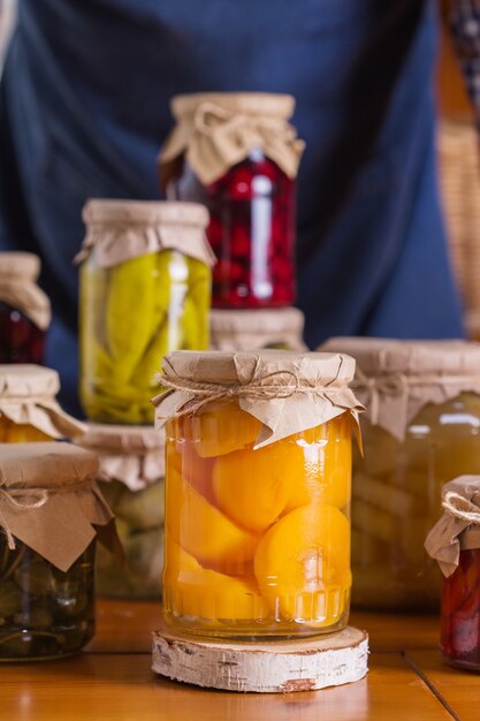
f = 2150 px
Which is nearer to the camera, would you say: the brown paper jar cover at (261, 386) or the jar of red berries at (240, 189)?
the brown paper jar cover
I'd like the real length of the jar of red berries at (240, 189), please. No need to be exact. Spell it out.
sixteen centimetres
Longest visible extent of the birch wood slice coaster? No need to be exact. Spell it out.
twelve centimetres
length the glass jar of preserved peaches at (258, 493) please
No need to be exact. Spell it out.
fifteen centimetres
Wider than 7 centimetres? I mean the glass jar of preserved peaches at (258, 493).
yes
